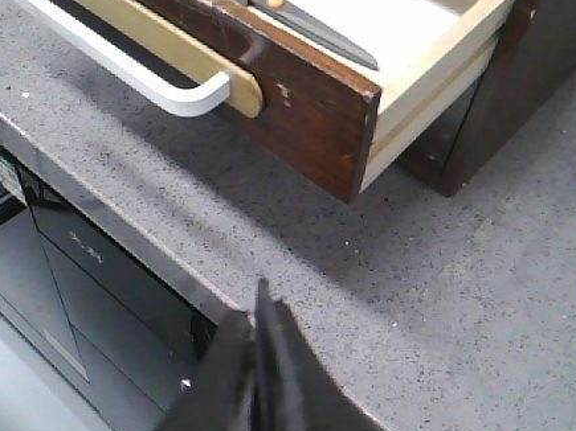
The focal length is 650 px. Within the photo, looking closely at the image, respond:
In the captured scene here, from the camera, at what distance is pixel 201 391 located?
8.5 centimetres

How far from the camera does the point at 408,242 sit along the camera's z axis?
0.45 metres

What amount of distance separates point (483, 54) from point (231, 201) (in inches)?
7.67

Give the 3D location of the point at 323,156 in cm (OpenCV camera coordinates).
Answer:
(1.8, -2.9, 32.3)

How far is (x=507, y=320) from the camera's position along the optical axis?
425 millimetres

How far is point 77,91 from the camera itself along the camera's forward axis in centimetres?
51.8

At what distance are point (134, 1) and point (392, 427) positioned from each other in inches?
10.80

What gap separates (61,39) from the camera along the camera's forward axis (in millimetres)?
556

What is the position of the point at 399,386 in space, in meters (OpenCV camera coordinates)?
(0.064, 0.100, 0.393)

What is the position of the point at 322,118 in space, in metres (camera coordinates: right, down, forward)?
(0.016, -0.045, 0.304)

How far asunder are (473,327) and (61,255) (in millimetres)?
441

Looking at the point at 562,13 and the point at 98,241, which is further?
the point at 98,241

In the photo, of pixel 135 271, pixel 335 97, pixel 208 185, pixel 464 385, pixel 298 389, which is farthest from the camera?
pixel 135 271

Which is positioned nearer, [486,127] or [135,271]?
[486,127]

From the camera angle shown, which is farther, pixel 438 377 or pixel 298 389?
pixel 438 377

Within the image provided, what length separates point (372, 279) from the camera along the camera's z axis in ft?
1.43

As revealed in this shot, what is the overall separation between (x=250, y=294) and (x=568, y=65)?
1.045 feet

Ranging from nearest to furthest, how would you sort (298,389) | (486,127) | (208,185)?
(298,389)
(486,127)
(208,185)

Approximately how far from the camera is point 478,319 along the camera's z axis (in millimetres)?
424

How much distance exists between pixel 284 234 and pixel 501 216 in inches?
6.14

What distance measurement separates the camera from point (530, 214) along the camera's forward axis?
47.9 centimetres

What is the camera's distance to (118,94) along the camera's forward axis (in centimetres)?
51.9

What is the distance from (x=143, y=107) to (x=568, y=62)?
0.34 meters
